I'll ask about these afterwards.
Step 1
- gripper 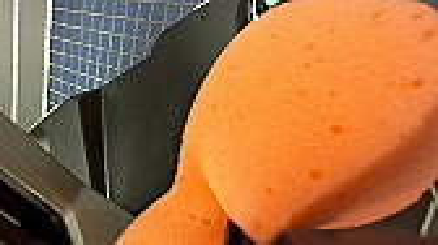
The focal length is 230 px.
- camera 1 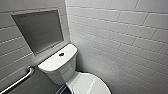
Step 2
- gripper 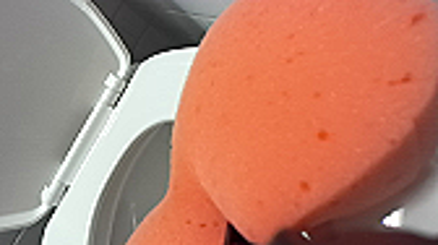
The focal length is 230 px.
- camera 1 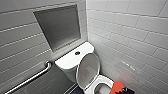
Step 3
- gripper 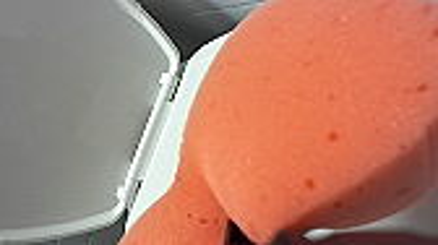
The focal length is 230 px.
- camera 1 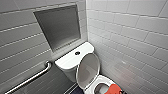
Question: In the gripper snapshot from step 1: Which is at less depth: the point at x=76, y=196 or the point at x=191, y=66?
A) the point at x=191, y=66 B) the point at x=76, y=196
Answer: B) the point at x=76, y=196

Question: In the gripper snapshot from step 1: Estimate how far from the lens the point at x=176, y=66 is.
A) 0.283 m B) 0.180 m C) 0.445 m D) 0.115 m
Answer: A) 0.283 m

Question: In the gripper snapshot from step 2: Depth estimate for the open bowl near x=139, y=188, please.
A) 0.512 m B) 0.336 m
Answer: B) 0.336 m

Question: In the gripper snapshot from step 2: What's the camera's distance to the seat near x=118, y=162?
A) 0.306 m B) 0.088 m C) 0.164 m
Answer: A) 0.306 m

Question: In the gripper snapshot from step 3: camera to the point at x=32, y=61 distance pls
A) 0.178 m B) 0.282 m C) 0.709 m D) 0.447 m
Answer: B) 0.282 m

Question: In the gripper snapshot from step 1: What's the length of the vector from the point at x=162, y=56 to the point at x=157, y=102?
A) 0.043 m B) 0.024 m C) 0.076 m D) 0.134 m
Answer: C) 0.076 m

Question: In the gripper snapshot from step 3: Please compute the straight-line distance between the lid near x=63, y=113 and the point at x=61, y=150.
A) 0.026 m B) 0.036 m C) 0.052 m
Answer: C) 0.052 m

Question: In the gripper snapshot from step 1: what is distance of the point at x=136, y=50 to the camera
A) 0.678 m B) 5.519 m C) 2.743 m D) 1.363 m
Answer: A) 0.678 m

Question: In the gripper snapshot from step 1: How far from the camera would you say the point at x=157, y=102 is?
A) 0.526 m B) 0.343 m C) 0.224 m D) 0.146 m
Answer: B) 0.343 m

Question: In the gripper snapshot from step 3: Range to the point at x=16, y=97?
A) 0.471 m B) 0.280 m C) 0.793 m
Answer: B) 0.280 m

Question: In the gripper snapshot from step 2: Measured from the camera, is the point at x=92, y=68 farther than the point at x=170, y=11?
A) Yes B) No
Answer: B) No

